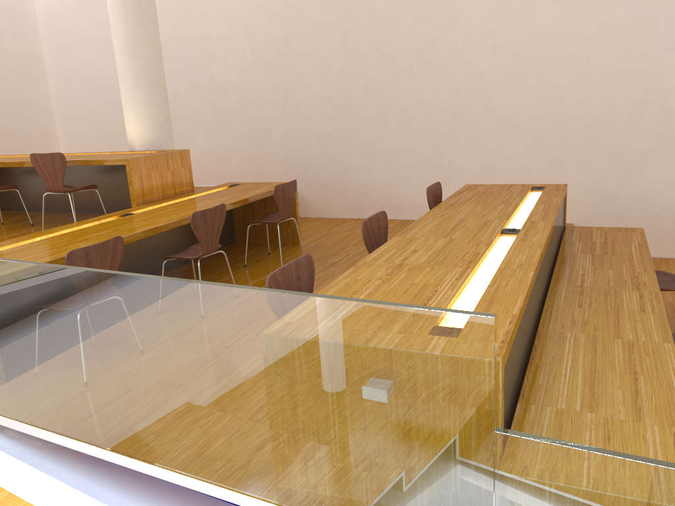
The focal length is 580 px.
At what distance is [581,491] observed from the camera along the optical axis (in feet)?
4.77

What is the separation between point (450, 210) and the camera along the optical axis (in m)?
3.68

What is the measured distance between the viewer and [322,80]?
6.46m

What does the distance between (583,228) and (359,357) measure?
3211 mm

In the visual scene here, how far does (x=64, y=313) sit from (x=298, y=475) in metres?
1.13

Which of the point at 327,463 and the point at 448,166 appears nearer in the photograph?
the point at 327,463

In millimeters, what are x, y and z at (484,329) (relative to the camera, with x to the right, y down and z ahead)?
(370, 191, 1469)

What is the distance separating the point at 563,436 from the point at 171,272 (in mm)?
3835

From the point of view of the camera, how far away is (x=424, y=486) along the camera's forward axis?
66.0 inches

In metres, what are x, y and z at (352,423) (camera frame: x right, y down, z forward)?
(0.05, 0.51, 1.74)

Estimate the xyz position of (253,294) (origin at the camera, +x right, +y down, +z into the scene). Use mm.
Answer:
(-259, 129, 1802)

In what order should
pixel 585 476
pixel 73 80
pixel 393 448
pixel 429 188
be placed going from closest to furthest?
pixel 585 476 < pixel 393 448 < pixel 429 188 < pixel 73 80

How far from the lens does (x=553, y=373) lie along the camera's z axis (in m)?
2.15

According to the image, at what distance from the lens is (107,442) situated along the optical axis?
2365mm

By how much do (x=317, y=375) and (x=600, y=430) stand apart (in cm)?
88

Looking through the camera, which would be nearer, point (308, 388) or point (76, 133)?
point (308, 388)

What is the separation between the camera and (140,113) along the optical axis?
5.44m

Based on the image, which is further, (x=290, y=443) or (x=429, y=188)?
(x=429, y=188)

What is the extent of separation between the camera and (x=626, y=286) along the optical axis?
119 inches

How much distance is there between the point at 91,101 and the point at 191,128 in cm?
165

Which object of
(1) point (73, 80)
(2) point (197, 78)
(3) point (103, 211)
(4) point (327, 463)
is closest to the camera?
(4) point (327, 463)

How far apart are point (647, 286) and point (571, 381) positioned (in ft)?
4.02

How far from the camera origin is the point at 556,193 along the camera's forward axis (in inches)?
159
